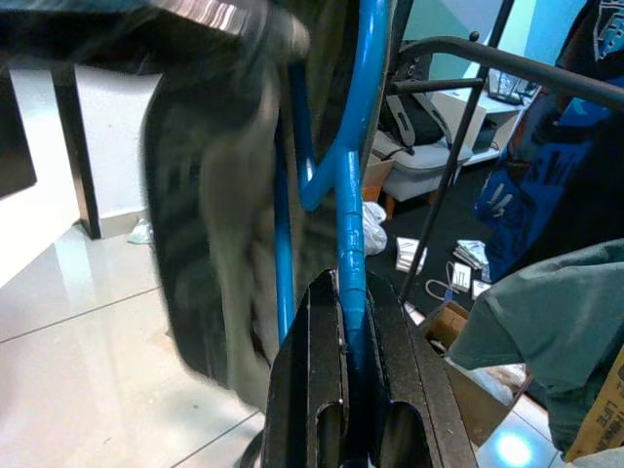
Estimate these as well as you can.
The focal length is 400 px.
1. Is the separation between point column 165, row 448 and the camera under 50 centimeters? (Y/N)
N
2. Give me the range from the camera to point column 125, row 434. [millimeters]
889 millimeters
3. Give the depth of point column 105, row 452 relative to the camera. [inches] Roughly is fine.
34 inches
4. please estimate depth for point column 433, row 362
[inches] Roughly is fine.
3 inches
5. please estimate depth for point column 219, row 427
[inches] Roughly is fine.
37 inches
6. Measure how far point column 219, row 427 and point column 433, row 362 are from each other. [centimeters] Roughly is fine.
100 centimeters
